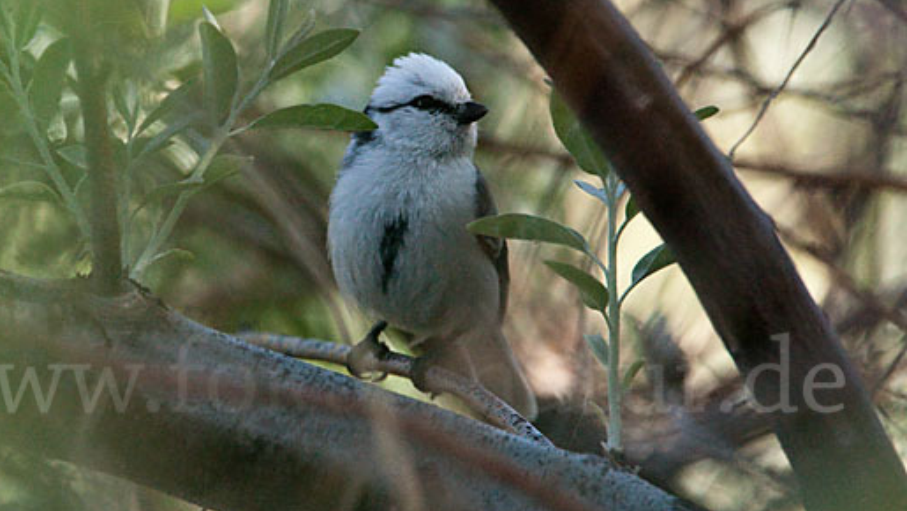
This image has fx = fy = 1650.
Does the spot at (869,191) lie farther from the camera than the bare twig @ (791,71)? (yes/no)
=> Yes
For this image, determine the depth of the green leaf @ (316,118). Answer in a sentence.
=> The green leaf @ (316,118) appears at a camera distance of 49.7 cm.
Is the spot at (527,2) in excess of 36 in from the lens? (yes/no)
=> No
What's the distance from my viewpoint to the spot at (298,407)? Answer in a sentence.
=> The distance from the camera to the spot at (298,407) is 48.7 cm.
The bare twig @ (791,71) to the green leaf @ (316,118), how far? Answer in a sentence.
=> The vector from the bare twig @ (791,71) to the green leaf @ (316,118) has a length of 15.1 cm.
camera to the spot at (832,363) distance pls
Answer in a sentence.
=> Looking through the camera, the spot at (832,363) is about 43.7 cm away.
